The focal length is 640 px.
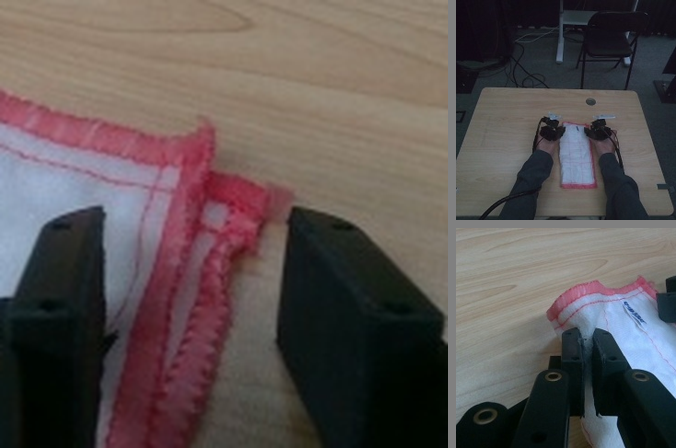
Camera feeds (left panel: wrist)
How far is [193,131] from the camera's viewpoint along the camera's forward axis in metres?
0.13

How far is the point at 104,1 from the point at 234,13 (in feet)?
0.10

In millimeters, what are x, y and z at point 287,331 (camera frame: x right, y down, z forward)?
(10, 17, 106)

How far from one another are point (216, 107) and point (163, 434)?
0.224 ft

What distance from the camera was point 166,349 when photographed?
0.11 meters

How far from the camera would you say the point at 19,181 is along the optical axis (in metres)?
0.10

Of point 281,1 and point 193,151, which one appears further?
point 281,1

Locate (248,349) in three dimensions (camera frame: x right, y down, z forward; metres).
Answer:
(0.004, 0.021, 0.111)

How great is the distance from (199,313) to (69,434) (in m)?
0.05

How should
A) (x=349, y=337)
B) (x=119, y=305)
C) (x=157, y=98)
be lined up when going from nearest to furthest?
(x=349, y=337) < (x=119, y=305) < (x=157, y=98)

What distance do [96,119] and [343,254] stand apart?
7.1 centimetres

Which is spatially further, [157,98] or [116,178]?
[157,98]

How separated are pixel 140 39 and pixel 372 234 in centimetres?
6.9

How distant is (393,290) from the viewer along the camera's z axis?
0.08 m

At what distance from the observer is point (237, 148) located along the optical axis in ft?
0.43

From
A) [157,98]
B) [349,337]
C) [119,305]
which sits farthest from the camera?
[157,98]

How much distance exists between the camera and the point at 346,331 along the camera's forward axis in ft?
0.25

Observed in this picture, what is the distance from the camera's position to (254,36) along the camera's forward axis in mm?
146

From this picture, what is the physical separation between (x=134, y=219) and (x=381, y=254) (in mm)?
50

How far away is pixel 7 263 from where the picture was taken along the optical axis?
97 millimetres

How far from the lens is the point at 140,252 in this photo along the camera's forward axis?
118 mm

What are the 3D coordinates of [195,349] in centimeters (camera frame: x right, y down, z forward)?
(-0.5, 2.2, 11.0)
